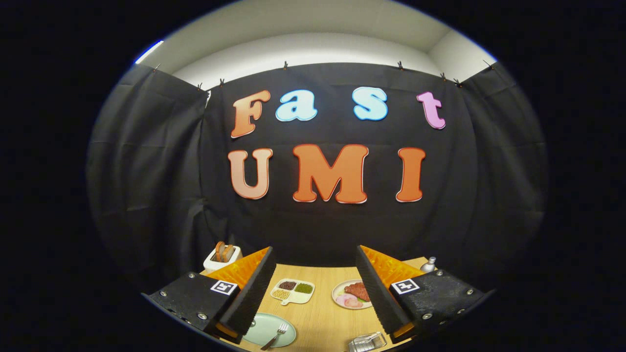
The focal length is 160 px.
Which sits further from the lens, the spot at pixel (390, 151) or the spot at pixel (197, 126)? The spot at pixel (197, 126).
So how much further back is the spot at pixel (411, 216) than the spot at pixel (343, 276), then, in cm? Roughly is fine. Approximately 10 cm.
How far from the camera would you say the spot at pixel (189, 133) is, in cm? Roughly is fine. Approximately 78 cm.
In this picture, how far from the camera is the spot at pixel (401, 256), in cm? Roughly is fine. Approximately 74 cm.
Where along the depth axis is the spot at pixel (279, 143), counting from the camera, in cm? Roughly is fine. Approximately 78 cm.
